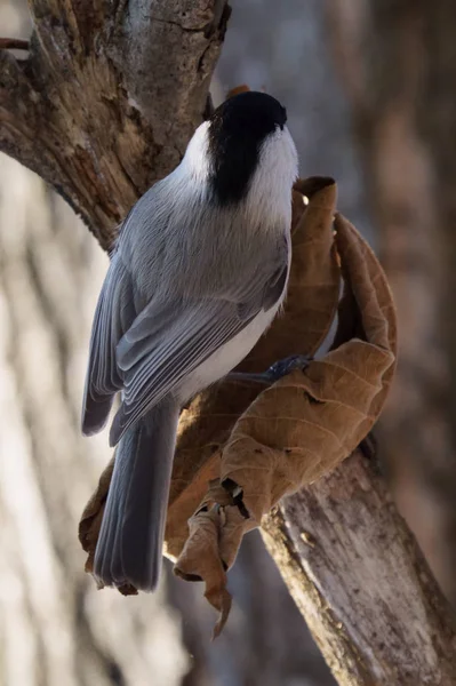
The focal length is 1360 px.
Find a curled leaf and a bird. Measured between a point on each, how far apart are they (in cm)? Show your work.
Curled leaf: at (313, 400), depth ≈ 30.7 cm
Bird: at (185, 311), depth ≈ 32.6 cm
Gap in the image plane ≈ 3.6 cm
Depth gap = 32.6 - 30.7 = 1.9 cm
Total distance = √(gap in the image plane² + depth gap²) = √(3.6² + 1.9²) = 4.1 cm
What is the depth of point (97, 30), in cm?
31.5
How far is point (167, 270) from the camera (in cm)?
32.9
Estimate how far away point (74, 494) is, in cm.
38.2
